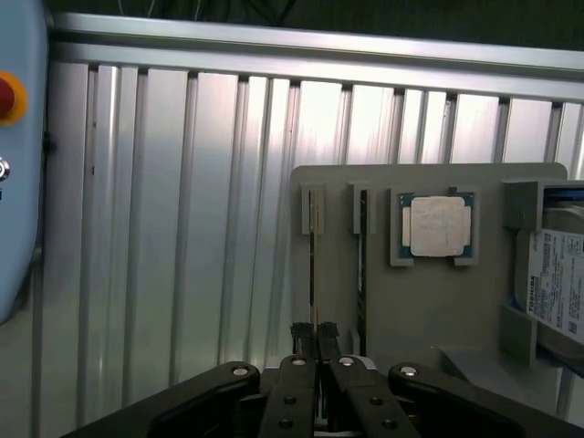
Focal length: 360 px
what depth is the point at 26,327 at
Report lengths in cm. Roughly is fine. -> In camera coordinates, the point at 26,327 has a depth of 30cm.
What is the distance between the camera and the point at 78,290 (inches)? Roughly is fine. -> The point at 78,290 has a depth from the camera of 12in.
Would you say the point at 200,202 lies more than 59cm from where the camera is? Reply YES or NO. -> NO
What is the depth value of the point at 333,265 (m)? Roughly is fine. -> The depth of the point at 333,265 is 0.28m.
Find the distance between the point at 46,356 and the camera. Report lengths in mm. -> In camera coordinates, the point at 46,356 has a depth of 301mm.
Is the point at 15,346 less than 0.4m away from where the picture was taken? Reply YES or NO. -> YES
